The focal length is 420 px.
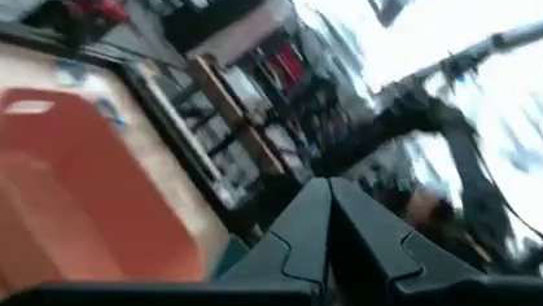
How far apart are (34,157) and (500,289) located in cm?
45.4

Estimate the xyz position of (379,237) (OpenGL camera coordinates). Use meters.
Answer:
(0.018, -0.014, -0.072)

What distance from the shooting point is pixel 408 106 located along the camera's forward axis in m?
0.709

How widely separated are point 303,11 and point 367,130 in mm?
3945

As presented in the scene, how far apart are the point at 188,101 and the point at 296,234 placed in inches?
85.42

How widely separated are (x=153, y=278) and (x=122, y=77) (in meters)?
0.491

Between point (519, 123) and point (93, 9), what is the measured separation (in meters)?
3.880

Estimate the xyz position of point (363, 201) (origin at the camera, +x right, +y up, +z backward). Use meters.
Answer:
(0.020, -0.010, -0.089)

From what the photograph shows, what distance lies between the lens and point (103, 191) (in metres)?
0.430

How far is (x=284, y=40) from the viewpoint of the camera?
14.621 ft

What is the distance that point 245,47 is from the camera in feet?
14.894

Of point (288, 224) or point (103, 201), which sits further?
point (103, 201)

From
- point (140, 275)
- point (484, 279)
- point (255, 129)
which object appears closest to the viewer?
point (484, 279)

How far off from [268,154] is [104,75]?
1.305m

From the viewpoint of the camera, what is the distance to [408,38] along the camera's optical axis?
4217 millimetres

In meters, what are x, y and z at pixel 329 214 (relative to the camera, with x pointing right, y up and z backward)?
(0.012, -0.012, -0.085)

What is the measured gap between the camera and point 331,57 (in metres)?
4.362

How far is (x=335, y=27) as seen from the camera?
4.362m

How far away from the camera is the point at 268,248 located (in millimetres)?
69

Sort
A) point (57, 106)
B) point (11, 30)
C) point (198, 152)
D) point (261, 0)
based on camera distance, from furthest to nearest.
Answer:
1. point (261, 0)
2. point (198, 152)
3. point (11, 30)
4. point (57, 106)

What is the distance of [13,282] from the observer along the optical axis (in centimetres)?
30.7

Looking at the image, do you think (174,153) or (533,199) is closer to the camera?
(174,153)

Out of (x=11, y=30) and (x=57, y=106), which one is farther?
(x=11, y=30)
